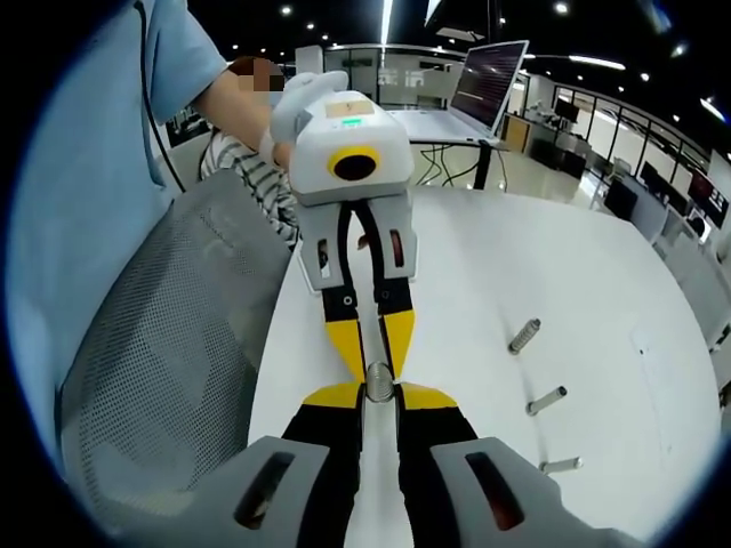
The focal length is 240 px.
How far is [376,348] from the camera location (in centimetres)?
25.3

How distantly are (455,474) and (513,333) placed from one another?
26.4 centimetres

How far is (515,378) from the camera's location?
0.22m

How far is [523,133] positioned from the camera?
3.35m

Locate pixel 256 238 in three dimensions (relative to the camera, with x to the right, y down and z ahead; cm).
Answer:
(-16.7, -5.8, 30.9)

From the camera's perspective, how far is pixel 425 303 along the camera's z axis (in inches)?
11.66

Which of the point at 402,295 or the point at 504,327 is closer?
the point at 402,295

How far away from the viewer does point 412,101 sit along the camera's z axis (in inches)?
179.87

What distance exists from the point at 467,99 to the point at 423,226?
1.333ft

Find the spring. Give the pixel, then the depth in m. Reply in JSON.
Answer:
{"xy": [378, 386], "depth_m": 0.128}

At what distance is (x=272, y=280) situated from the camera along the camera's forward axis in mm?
322

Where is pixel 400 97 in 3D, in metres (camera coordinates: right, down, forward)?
(0.602, -4.338, 4.577)

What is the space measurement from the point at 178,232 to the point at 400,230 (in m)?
0.23

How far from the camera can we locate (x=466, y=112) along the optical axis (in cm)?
47.2

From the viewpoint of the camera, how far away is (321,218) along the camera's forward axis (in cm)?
15.0

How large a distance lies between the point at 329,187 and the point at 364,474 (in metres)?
0.22

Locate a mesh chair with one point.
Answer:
[159,377]

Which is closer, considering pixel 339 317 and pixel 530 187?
pixel 339 317

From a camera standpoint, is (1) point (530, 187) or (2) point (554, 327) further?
(1) point (530, 187)
